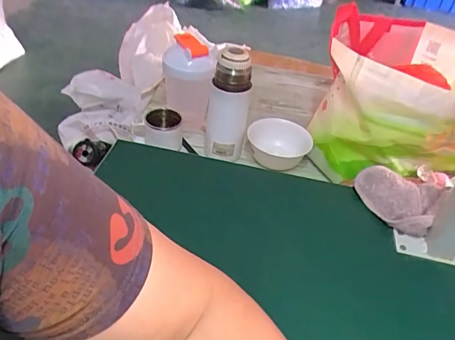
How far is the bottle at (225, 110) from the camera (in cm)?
68.4
